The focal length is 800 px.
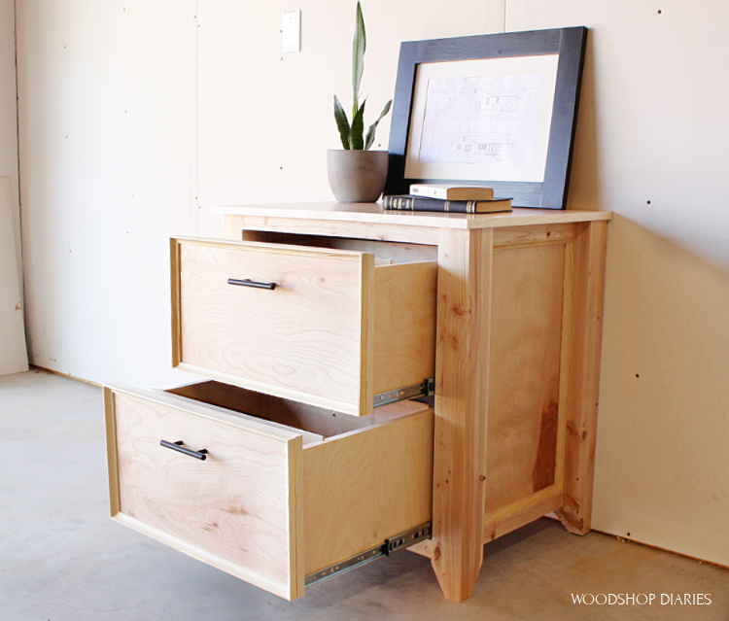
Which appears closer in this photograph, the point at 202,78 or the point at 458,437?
the point at 458,437

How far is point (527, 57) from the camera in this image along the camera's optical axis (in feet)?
5.23

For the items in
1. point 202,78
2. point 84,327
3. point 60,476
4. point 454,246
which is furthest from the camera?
point 84,327

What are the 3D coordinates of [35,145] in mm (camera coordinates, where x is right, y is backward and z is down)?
(-1165, -2832, -585)

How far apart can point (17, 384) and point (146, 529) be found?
1605 mm

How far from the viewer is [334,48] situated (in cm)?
195

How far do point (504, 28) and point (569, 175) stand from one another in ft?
1.15

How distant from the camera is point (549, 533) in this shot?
1629 mm

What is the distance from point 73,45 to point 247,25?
0.81 meters

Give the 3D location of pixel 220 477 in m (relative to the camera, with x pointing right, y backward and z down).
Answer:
(-0.22, -1.20, 0.25)

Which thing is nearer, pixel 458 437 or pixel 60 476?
pixel 458 437

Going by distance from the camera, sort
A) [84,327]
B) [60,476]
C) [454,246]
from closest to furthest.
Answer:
[454,246] < [60,476] < [84,327]

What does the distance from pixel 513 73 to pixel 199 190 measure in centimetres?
104

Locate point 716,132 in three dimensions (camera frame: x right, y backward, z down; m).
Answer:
(0.63, -1.42, -0.32)

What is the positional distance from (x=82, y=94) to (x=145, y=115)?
35 cm

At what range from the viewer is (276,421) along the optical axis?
1.75 metres

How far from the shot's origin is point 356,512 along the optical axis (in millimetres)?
1194

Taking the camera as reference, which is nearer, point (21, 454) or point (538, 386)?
point (538, 386)

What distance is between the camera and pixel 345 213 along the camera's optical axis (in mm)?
1388

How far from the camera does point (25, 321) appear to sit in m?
2.97

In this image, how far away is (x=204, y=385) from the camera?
1.56m

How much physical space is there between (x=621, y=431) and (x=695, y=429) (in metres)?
0.14

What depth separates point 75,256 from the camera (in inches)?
108
